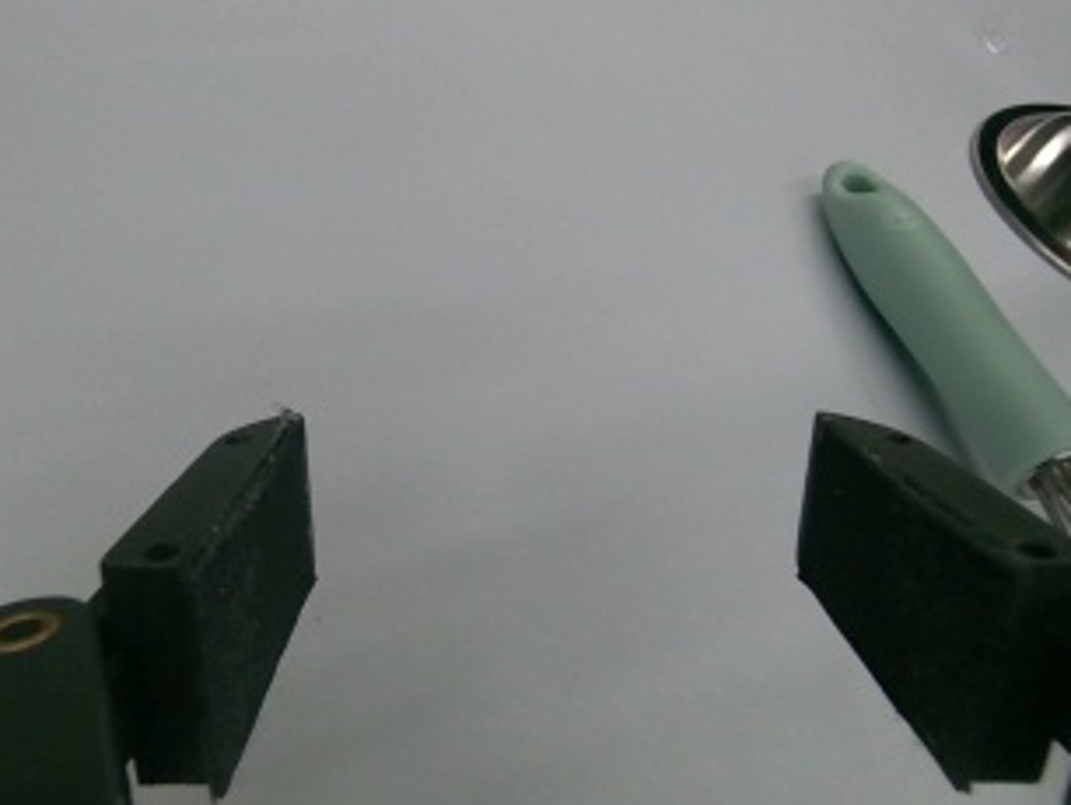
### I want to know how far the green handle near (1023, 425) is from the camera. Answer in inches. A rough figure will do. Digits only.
7

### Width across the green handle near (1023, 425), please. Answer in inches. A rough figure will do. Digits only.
1

